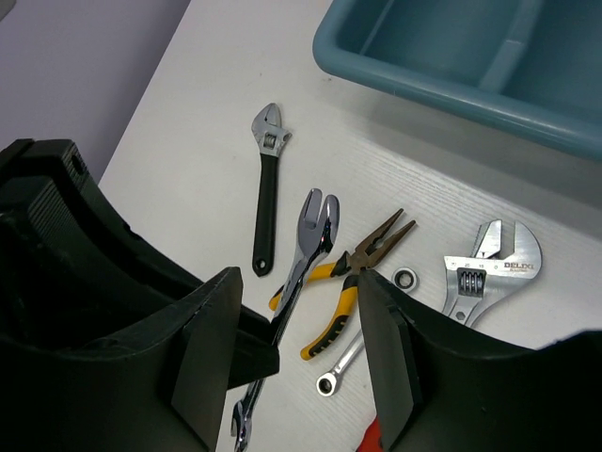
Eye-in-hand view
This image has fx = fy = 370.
Suppose the gripper picks items starting from the bottom of the frame and working up. Which of the small spanner at pixel column 270, row 136 or the silver spanner at pixel column 316, row 231 does it pick first?
=> the silver spanner
Does the small spanner at pixel column 270, row 136 fail to be farther from the lens than the silver spanner at pixel column 316, row 231?
=> no
